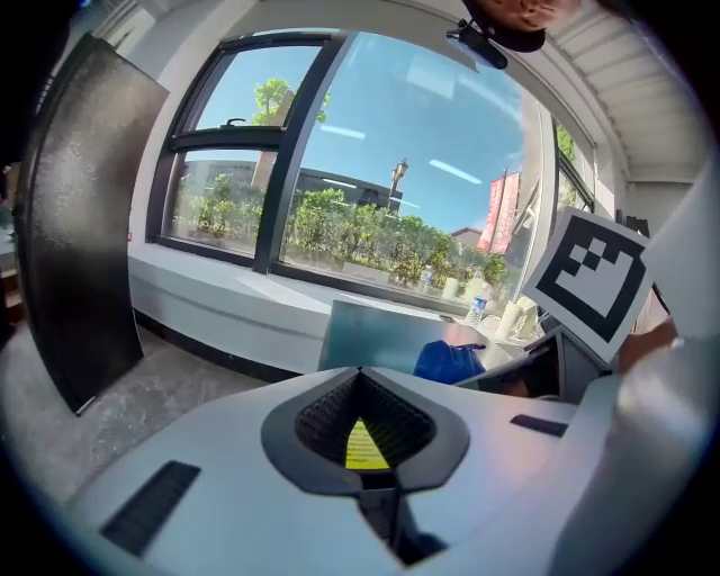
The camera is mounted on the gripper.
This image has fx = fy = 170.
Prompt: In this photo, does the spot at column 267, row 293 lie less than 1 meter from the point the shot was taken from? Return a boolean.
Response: true

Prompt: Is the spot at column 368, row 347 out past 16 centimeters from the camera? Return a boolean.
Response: true

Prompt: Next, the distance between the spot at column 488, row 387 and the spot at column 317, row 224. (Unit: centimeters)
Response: 89.7 centimeters

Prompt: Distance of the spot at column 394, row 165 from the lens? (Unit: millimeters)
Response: 786 millimeters

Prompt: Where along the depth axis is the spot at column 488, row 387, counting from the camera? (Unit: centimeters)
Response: 9.0 centimeters

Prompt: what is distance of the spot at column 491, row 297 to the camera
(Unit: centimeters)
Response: 106.4 centimeters

